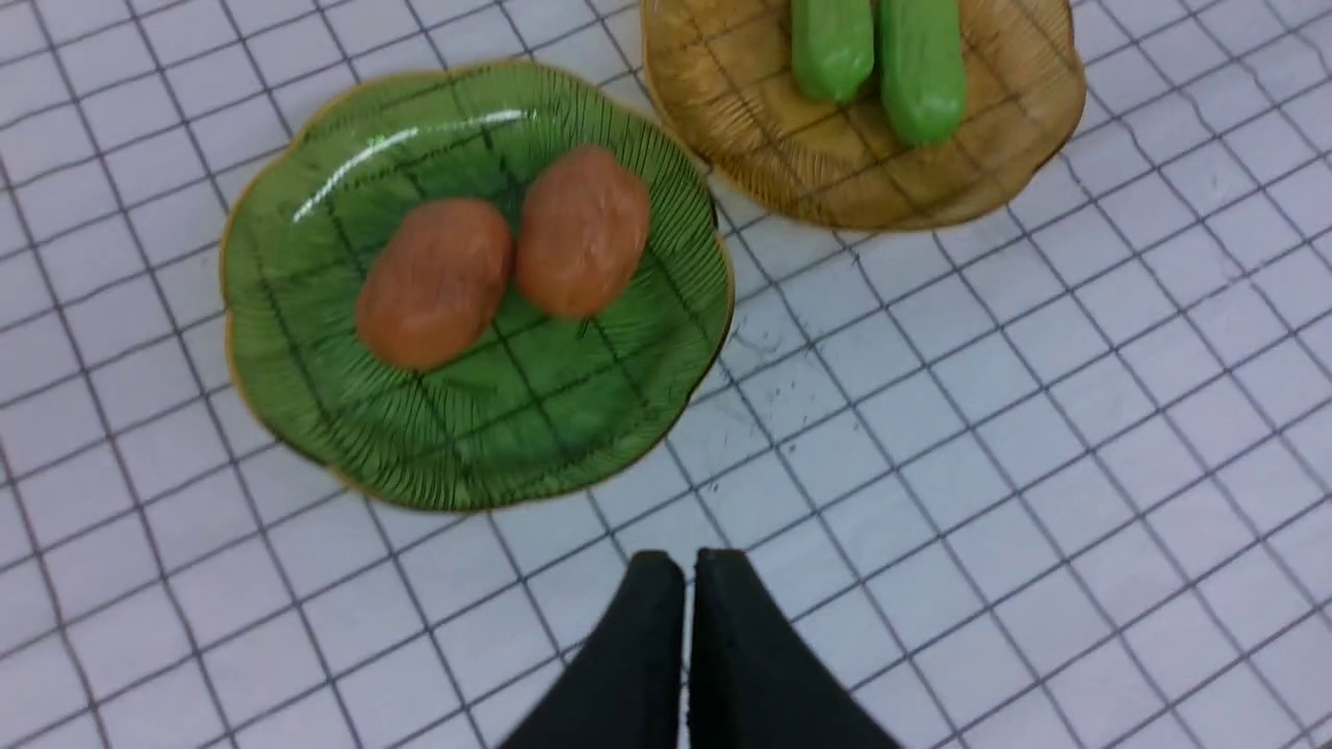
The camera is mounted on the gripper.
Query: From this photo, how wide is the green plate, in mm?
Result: Approximately 243 mm.
